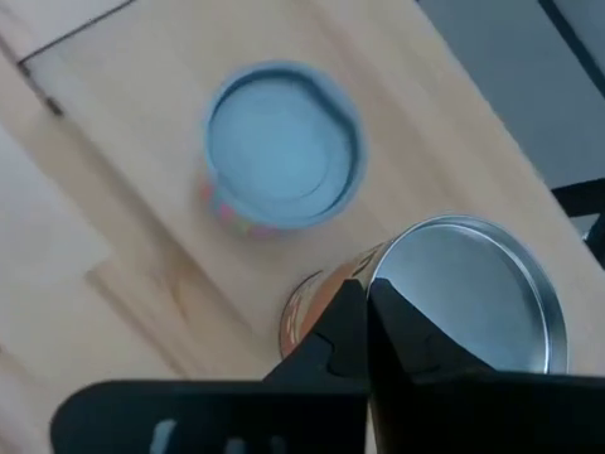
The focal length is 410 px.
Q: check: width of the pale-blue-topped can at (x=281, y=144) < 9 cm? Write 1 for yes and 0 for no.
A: 1
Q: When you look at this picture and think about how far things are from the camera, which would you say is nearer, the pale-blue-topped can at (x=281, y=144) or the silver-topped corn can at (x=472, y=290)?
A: the silver-topped corn can
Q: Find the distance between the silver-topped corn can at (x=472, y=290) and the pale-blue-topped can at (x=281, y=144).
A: 0.084 m
